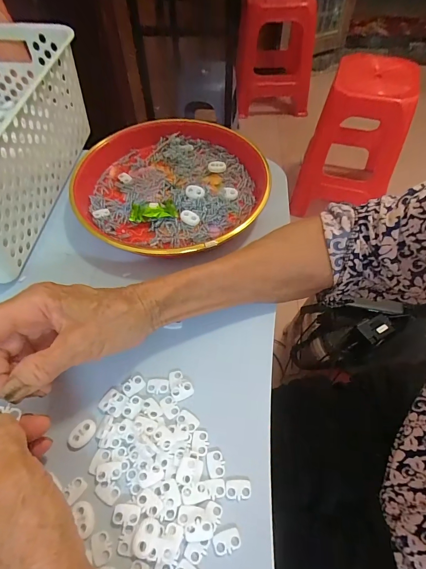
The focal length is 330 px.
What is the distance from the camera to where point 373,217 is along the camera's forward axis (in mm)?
292

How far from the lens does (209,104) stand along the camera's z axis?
1.851m

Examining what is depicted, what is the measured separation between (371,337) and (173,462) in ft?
1.852

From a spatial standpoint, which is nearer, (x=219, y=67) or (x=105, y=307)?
(x=105, y=307)

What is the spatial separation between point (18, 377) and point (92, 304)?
65 millimetres

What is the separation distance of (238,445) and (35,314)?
0.574 ft

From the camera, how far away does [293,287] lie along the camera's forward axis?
0.297m

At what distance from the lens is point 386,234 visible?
0.910 ft

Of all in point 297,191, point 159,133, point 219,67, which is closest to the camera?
point 159,133

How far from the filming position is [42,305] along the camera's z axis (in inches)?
8.80

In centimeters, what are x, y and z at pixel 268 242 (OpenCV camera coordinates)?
(4.9, -3.6, 29.2)

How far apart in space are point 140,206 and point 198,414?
0.777ft

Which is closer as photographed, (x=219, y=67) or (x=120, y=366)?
(x=120, y=366)

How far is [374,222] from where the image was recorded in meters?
0.290

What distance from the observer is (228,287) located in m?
0.277

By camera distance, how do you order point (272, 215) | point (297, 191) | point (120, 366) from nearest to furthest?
point (120, 366) < point (272, 215) < point (297, 191)

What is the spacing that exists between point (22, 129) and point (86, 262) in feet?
0.439

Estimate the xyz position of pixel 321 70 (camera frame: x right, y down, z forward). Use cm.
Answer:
(77.0, -151.0, 245.0)

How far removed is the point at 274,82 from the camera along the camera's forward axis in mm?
2043

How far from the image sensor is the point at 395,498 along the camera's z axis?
0.286m

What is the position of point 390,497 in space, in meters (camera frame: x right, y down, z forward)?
(0.167, 0.200, 0.289)

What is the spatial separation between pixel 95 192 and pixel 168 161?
0.100 metres

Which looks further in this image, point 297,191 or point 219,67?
point 219,67
